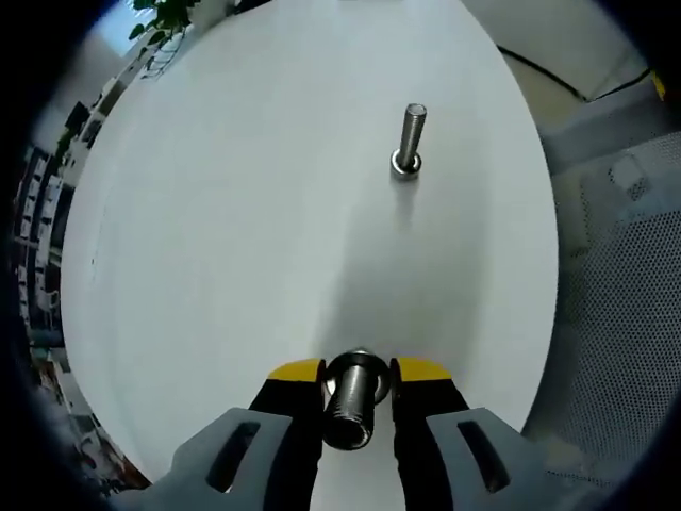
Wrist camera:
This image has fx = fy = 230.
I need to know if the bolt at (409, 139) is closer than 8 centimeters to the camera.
No
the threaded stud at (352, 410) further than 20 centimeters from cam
No
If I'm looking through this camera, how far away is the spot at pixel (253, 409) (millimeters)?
63
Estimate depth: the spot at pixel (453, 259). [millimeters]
134
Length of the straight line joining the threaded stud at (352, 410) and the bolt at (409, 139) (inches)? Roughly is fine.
5
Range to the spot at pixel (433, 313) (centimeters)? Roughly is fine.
13
